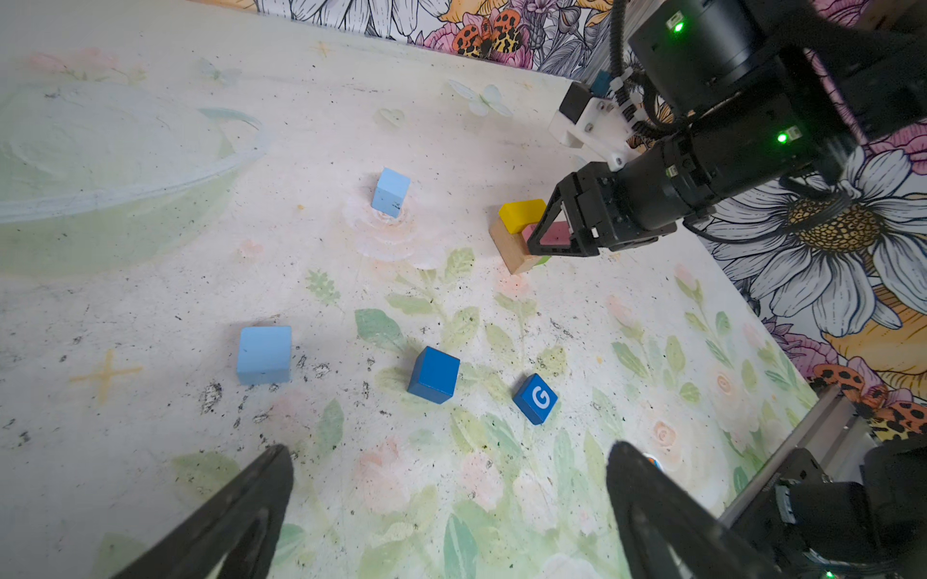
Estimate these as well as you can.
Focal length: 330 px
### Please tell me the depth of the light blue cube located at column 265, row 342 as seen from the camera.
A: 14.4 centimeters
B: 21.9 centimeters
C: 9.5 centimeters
B: 21.9 centimeters

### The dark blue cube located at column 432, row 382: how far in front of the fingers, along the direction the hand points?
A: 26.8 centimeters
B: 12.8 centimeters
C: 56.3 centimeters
B: 12.8 centimeters

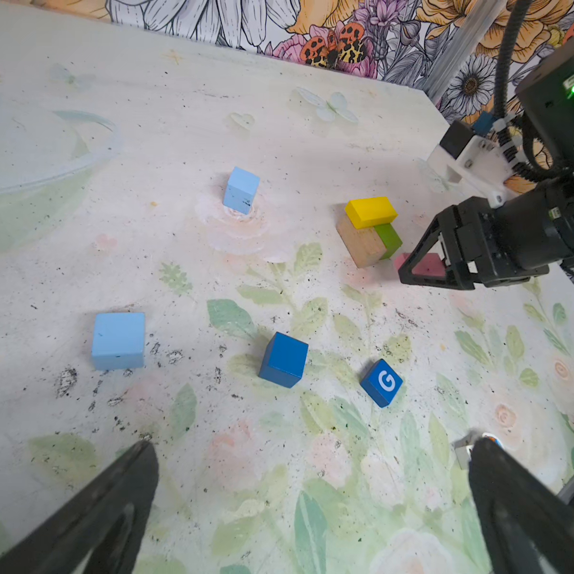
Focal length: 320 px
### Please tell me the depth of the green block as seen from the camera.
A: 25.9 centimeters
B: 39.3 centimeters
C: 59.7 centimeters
B: 39.3 centimeters

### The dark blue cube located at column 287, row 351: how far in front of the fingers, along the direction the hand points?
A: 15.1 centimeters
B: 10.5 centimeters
A: 15.1 centimeters

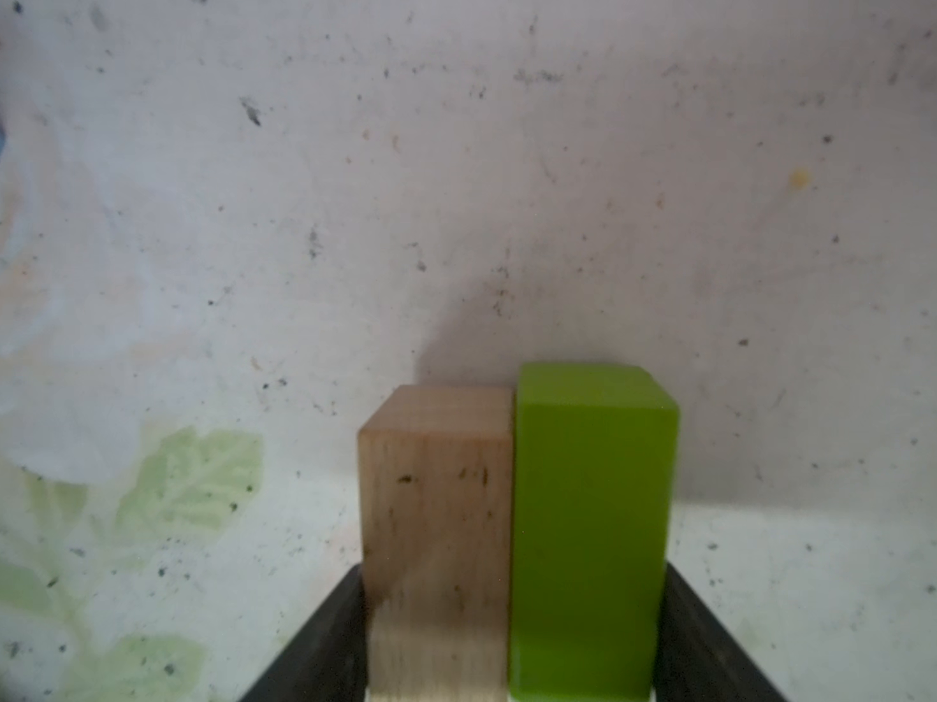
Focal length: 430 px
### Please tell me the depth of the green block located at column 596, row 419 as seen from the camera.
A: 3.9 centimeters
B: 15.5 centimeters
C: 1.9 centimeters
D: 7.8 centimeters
D: 7.8 centimeters

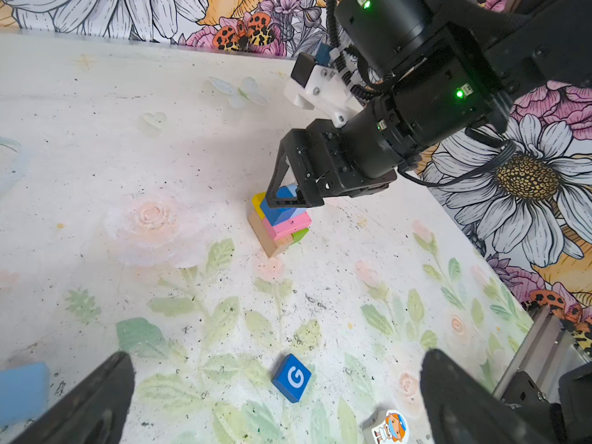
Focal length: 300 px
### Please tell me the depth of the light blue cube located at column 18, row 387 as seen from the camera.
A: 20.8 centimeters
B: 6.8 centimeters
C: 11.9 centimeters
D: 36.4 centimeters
A: 20.8 centimeters

